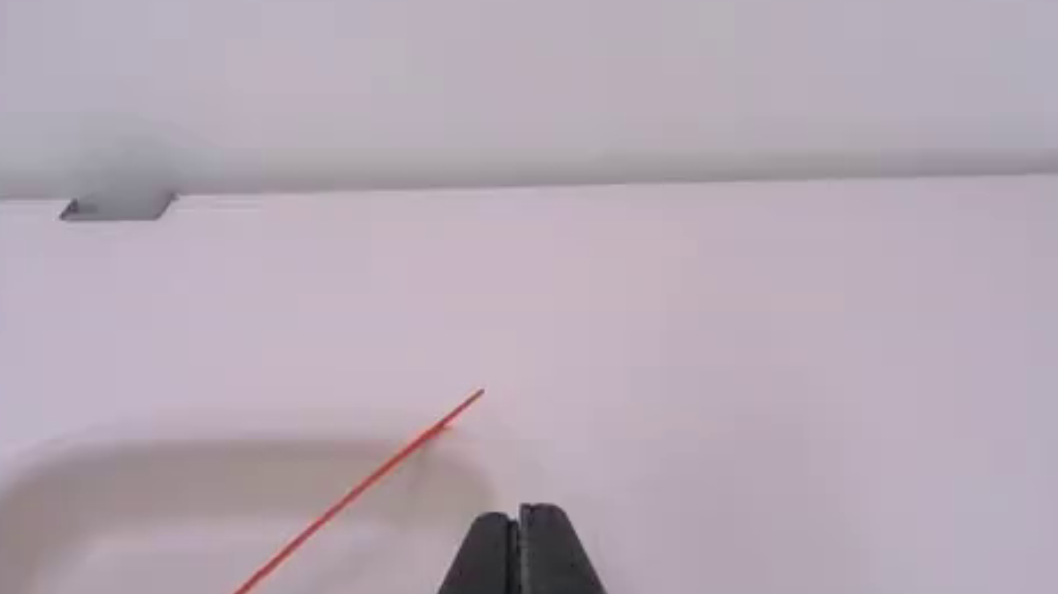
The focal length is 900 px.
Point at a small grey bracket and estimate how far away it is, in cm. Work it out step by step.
Pixel: (130, 203)
Edge pixels: (64, 209), (169, 204)
Size in the image = √((169 − 64)² + (209 − 204)²) = 105 px
True size ≈ 6.6 cm
Depth = focal length × true size / size in the image = 900 × 6.6 / 105 = 56.6 cm
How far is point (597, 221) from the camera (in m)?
0.543
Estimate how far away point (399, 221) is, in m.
0.546
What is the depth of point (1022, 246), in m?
0.511
